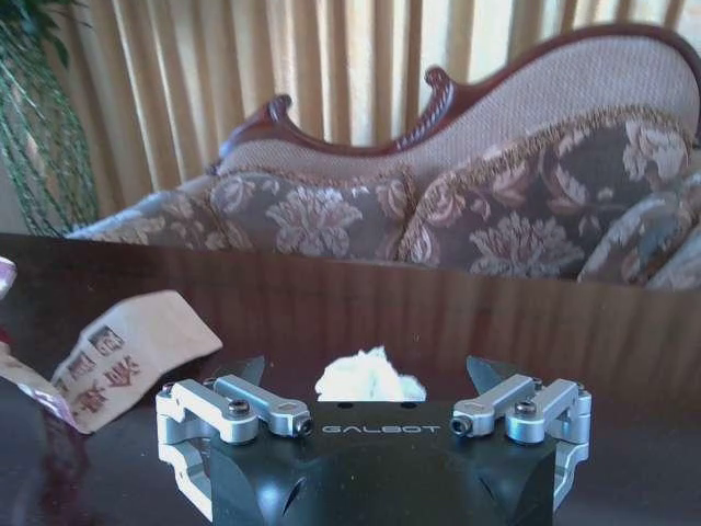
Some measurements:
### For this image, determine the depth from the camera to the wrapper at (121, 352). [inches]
11 in

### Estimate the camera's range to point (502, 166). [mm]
1228 mm

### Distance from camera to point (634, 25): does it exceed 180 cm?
no

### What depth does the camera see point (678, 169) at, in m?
1.10 m

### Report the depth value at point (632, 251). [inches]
35 in

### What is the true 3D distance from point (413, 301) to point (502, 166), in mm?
992 mm

